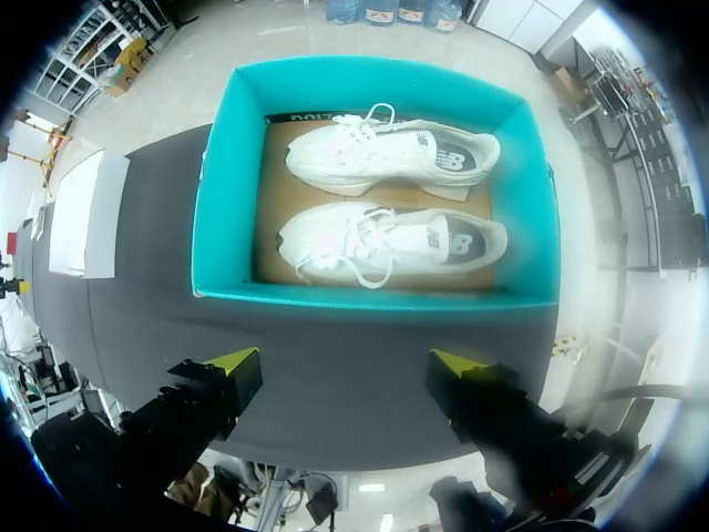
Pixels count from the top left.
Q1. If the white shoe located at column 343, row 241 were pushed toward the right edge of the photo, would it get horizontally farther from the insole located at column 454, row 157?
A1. no

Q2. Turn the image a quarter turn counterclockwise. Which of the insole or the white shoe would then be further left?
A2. the insole

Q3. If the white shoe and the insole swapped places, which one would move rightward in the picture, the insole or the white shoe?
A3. the white shoe

